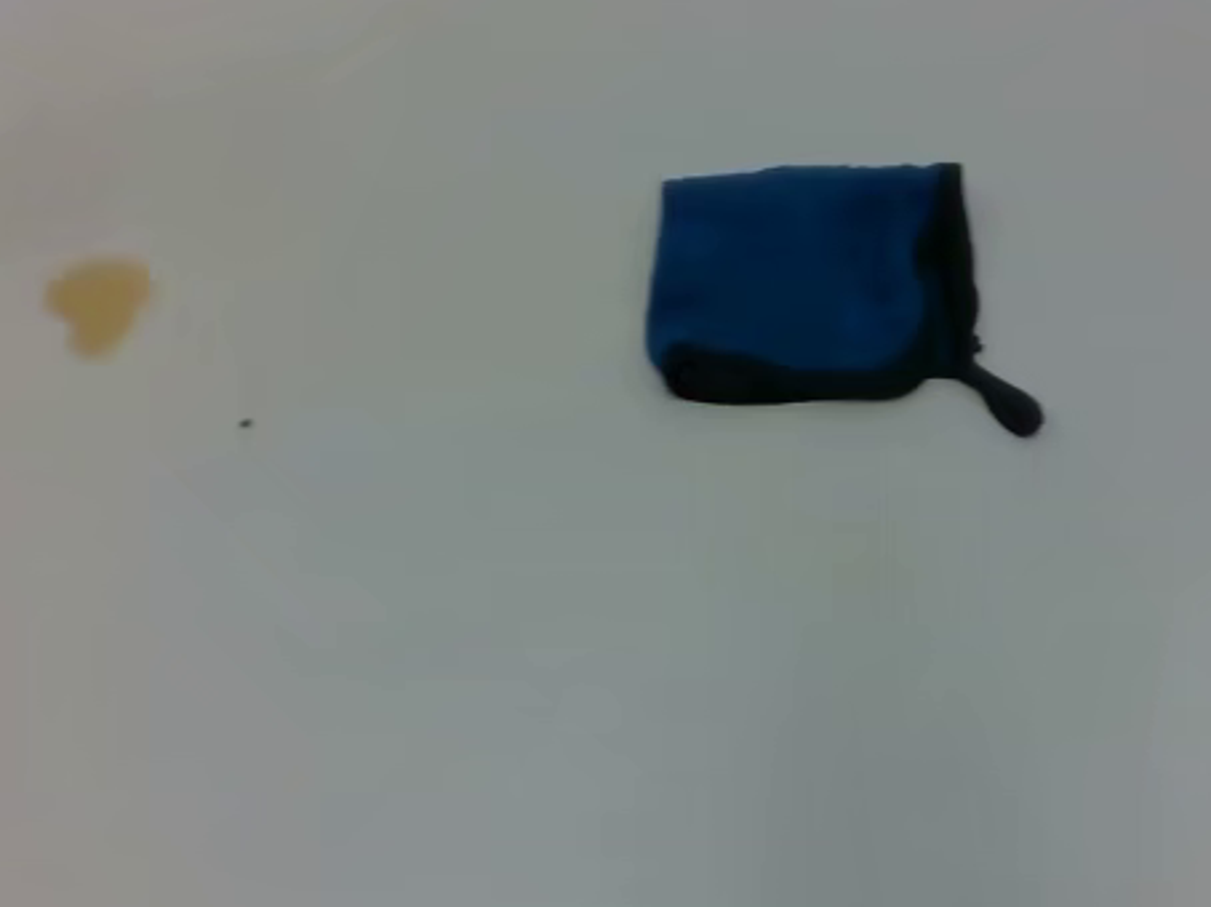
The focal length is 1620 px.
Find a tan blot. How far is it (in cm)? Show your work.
Location: (102, 297)
Opposite edges: (68, 325), (147, 275)
Span in pixels = √((147 - 68)² + (325 - 275)²) = 93 px
Physical span ≈ 3.6 cm
Distance = focal length · physical span / span in pixels = 1620 · 3.6 / 93 = 62.7 cm
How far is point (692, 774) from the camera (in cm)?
51.9
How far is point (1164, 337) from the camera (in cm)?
62.2
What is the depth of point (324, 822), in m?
0.51
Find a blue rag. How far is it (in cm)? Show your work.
Location: (806, 284)
Opposite edges: (656, 265), (977, 300)
Span in pixels = √((977 - 656)² + (300 - 265)²) = 323 px
Physical span ≈ 12.4 cm
Distance = focal length · physical span / span in pixels = 1620 · 12.4 / 323 = 62.2 cm
